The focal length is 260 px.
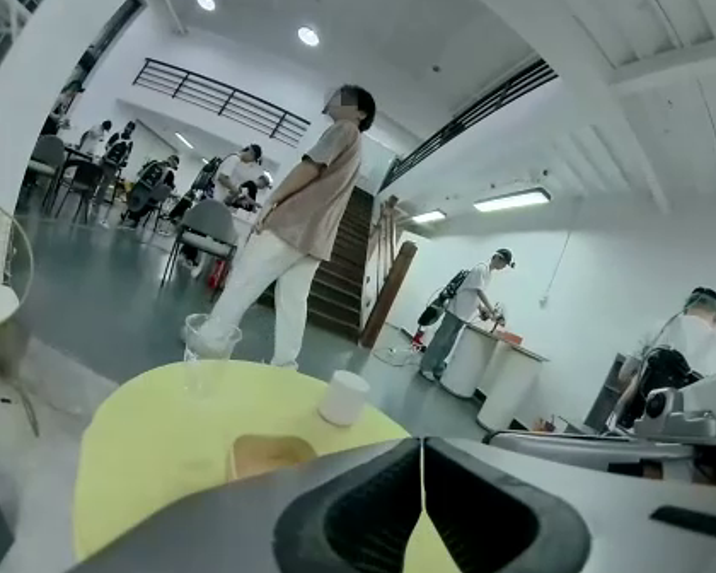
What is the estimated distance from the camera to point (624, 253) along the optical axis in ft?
4.692

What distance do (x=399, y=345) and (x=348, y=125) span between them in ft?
9.779

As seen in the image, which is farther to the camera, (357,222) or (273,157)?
(273,157)

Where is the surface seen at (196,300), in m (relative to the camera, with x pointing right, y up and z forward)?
(-1.341, -0.095, 2.069)

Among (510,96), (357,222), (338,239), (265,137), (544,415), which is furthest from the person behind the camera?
(265,137)

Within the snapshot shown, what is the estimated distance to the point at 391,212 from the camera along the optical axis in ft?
14.451

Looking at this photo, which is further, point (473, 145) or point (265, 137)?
point (265, 137)

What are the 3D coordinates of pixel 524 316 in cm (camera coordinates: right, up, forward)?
(166.7, -28.0, 223.2)

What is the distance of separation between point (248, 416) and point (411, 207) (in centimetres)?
511.2

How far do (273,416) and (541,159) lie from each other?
9.448 feet

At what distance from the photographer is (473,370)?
7.349 ft

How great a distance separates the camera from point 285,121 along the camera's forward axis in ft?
19.370

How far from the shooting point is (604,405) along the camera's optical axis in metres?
1.139

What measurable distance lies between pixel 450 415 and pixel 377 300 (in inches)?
56.01

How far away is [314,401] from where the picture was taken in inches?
21.47

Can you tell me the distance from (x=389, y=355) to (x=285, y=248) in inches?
80.18

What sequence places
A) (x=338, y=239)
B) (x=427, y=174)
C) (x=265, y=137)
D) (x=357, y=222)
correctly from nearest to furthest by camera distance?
1. (x=427, y=174)
2. (x=338, y=239)
3. (x=357, y=222)
4. (x=265, y=137)

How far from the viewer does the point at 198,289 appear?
2.347 m

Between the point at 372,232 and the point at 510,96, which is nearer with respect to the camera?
the point at 510,96

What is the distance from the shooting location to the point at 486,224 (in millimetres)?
3519

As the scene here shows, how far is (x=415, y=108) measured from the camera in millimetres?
5684

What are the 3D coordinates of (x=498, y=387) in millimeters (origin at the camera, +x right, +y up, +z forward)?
(1088, -802, 1719)

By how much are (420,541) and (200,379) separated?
426mm
